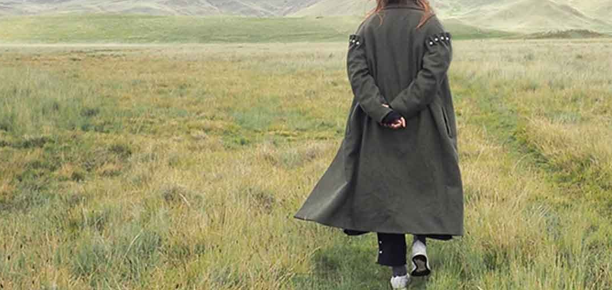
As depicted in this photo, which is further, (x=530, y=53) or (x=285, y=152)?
(x=530, y=53)

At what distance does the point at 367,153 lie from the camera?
4.84 metres

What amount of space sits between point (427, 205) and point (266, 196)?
117 inches

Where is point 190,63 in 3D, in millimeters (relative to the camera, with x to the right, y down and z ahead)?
(-6540, -4815, 35794)

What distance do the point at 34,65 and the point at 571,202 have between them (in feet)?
101

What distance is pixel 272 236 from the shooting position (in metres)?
5.65

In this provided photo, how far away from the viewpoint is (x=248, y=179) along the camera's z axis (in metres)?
8.17

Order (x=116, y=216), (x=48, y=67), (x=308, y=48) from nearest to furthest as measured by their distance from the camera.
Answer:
(x=116, y=216) < (x=48, y=67) < (x=308, y=48)

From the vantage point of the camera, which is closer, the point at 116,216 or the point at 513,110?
the point at 116,216

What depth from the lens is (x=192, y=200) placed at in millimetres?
7200

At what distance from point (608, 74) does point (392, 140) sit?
1628 cm

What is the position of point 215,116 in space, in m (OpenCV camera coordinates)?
(-2.22, -0.74, 15.53)

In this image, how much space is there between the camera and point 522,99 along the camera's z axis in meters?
14.6

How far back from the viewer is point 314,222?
5734 mm

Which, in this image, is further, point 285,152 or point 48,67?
point 48,67

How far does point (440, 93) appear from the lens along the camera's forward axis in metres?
4.85

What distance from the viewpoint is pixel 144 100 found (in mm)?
18132

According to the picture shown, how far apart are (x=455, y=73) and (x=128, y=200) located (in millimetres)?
19294

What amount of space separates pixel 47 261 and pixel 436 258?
319 cm

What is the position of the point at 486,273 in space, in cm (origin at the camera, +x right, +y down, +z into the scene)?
(142, 101, 444)

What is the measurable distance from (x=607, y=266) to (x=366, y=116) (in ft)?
7.48

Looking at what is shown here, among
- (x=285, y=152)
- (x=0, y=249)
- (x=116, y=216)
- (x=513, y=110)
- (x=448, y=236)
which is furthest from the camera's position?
(x=513, y=110)

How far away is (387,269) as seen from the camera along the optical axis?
5087mm
